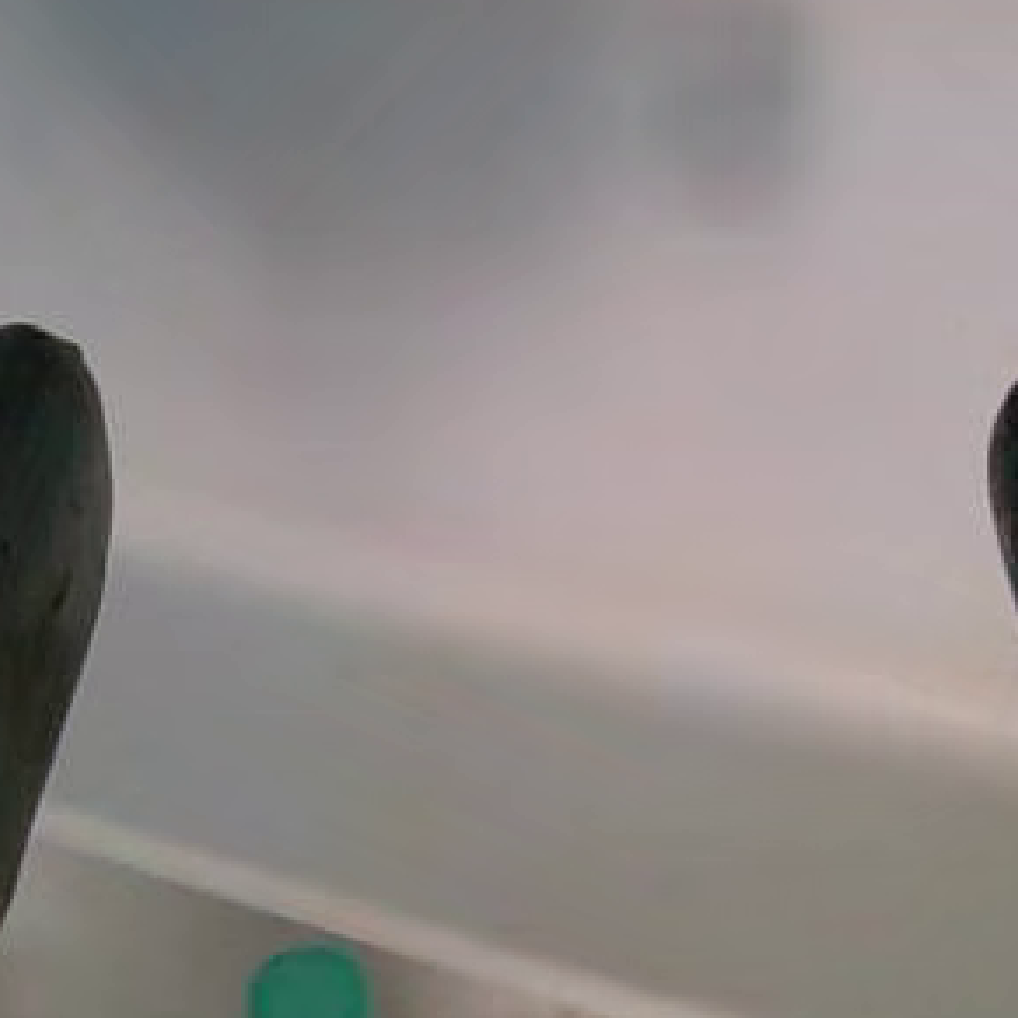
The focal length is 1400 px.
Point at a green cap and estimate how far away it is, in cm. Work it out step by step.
Position in the image: (309, 991)
Endpoints: (250, 1014), (369, 1014)
Span in pixels = 369 - 250 = 119 px
True span: about 2.7 cm
Depth = focal length * true span / span in pixels = 1400 * 2.7 / 119 = 31.8 cm
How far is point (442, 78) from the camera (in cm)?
18.7
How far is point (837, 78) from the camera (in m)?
0.171
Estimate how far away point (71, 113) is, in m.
0.209
